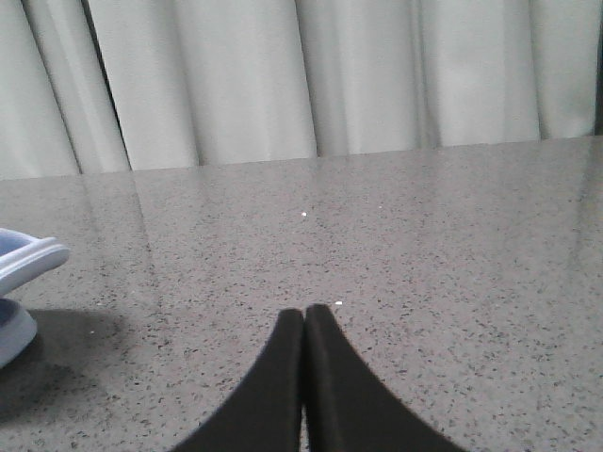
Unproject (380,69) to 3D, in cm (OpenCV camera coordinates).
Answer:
(9.7, -18.9, 59.6)

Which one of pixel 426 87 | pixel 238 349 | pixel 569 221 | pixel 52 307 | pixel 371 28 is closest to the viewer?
pixel 238 349

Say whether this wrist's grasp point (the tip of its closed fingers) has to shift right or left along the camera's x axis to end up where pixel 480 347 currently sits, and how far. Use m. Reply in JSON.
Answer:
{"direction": "right", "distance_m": 0.092}

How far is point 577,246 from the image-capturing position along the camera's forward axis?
33.7 cm

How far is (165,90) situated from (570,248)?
1.663 feet

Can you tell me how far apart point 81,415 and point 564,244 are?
1.083 ft

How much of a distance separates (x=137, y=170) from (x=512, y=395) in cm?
56.8

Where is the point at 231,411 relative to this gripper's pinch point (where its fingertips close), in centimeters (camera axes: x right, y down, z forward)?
(-1.2, -0.2, -4.6)

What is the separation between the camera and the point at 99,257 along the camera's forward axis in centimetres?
39.7

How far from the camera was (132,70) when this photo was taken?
0.603m

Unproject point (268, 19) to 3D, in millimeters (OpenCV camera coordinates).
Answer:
(-44, -243, 572)

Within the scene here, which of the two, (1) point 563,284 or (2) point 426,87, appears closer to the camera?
(1) point 563,284

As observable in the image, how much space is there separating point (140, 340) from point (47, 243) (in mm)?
82

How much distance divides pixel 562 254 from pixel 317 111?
15.18 inches

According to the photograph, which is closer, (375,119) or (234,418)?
(234,418)

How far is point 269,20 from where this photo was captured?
1.877ft

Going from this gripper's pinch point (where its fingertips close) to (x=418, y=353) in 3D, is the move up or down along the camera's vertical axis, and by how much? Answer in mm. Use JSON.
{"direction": "down", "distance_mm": 41}

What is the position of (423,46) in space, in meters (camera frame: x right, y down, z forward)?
(0.153, -0.219, 0.599)

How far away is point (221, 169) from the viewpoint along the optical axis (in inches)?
24.49

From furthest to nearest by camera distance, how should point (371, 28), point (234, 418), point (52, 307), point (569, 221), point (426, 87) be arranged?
point (426, 87)
point (371, 28)
point (569, 221)
point (52, 307)
point (234, 418)

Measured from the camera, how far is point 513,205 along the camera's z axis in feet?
1.361

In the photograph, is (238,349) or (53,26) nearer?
(238,349)

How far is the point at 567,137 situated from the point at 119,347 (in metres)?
0.621

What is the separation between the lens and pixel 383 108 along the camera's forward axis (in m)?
0.616

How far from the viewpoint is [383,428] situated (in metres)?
0.065

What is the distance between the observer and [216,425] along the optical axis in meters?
0.068

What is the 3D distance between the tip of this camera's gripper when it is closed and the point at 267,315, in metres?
0.179
